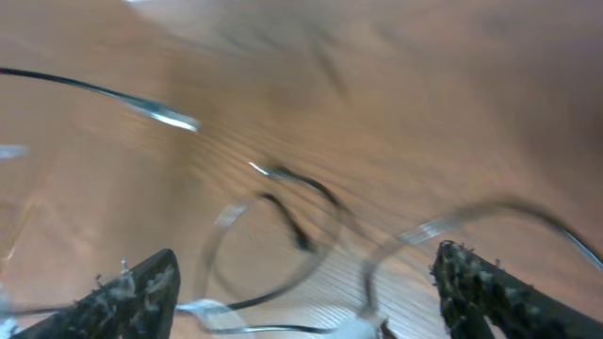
Input: How far does the spot at pixel [184, 247] lie from the point of view of this shot (millimetres)?
Output: around 431 millimeters
Input: The spot at pixel [408, 17] or the spot at pixel [175, 108]: which one is nearer the camera?
Output: the spot at pixel [408, 17]
Input: distance camera the spot at pixel [350, 282]
(Unit: millimetres)
Output: around 291 millimeters
Input: Is it the spot at pixel [384, 77] or the spot at pixel [172, 78] that's farther from the camera?
Output: the spot at pixel [172, 78]
Input: From this vantage point, how far off is the spot at pixel [347, 33] (millimetres)?
Output: around 378 millimeters
